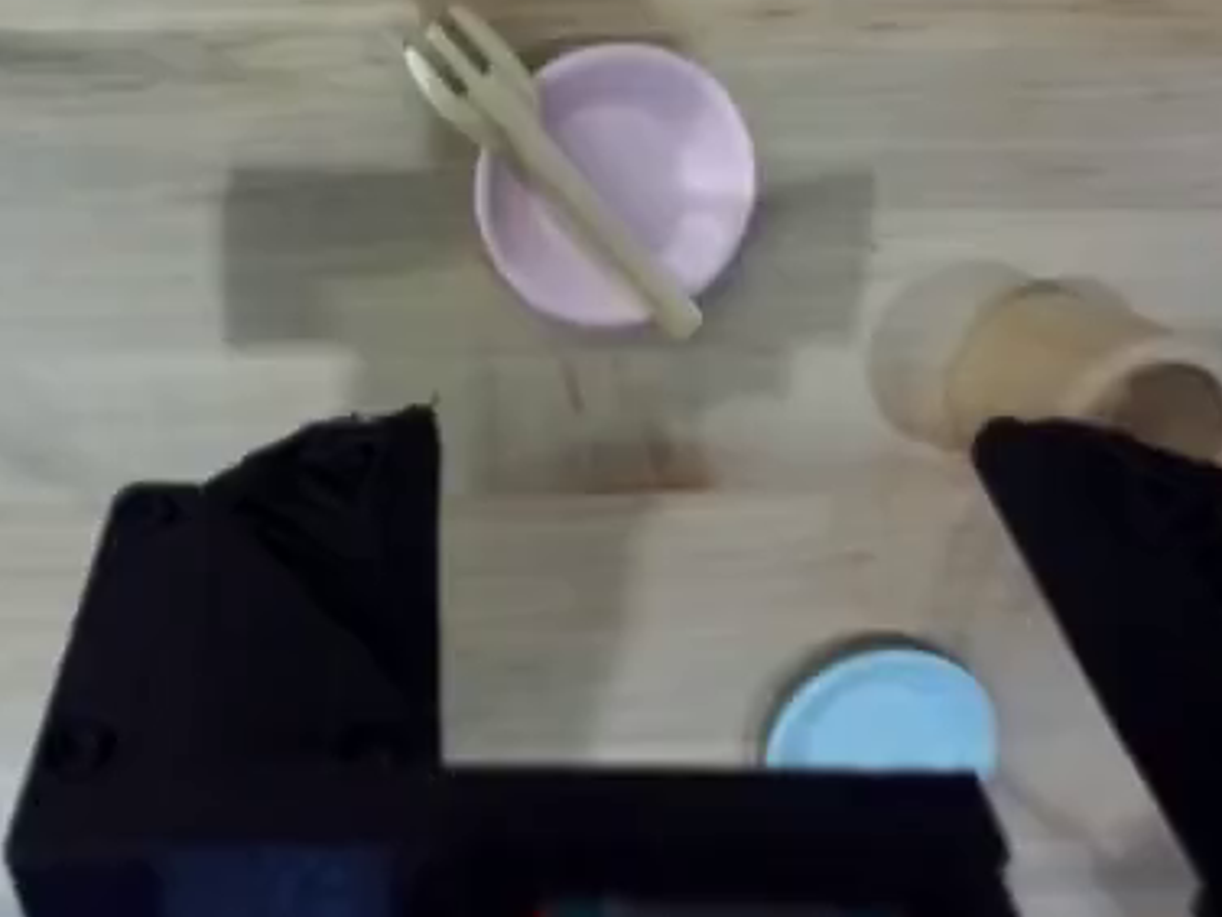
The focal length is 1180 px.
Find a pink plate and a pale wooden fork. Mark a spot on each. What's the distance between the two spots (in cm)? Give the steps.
Pink plate: pixel (638, 112), depth ≈ 33.1 cm
Pale wooden fork: pixel (466, 69), depth ≈ 30.9 cm
Offset across the image ≈ 4.9 cm
Depth offset = 33.1 − 30.9 = 2.2 cm
Distance = √(offset across the image² + depth offset²) = √(4.9² + 2.2²) = 5.4 cm
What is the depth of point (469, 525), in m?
0.367
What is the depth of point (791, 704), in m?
0.384
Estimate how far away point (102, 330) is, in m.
0.340
